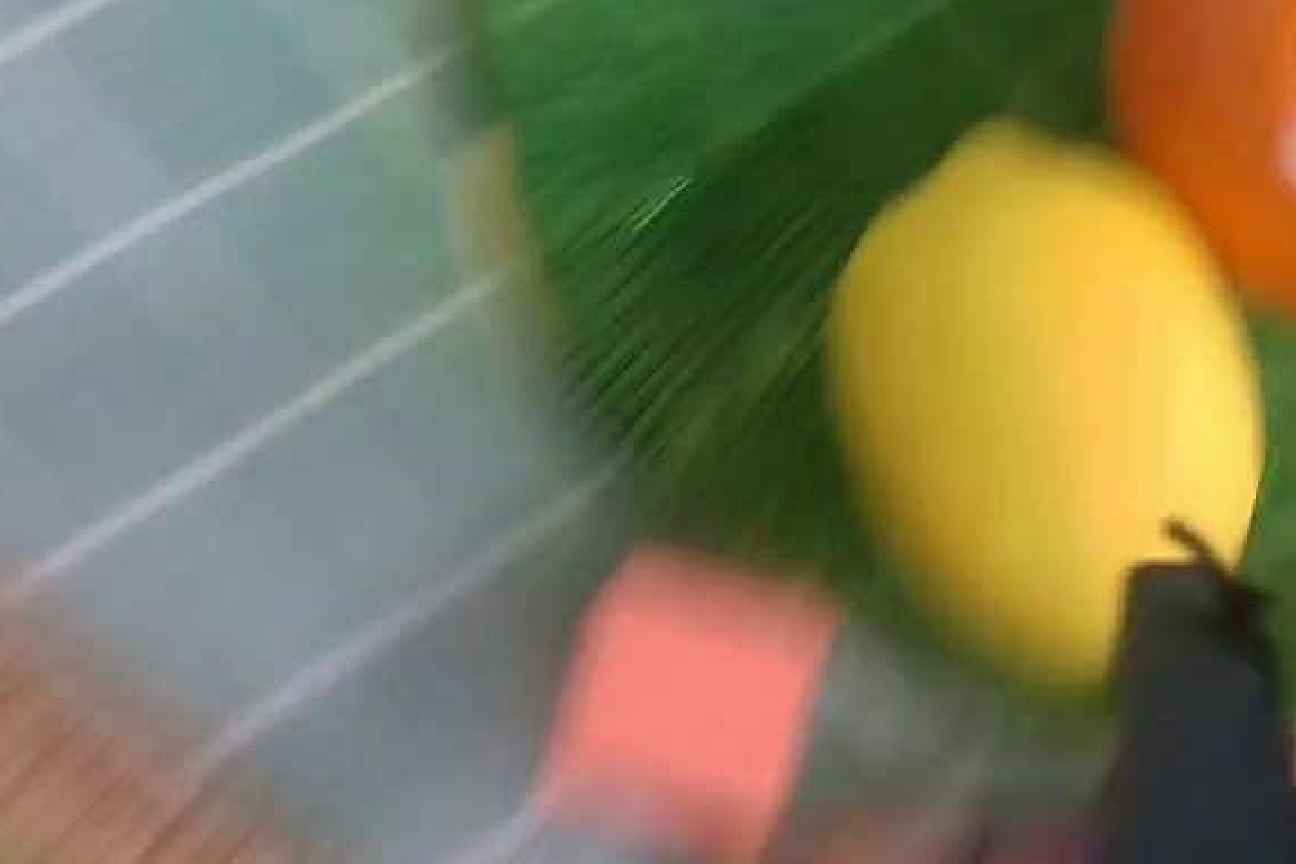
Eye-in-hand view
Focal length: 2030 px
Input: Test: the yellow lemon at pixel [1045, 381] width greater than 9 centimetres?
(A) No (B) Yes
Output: (A)
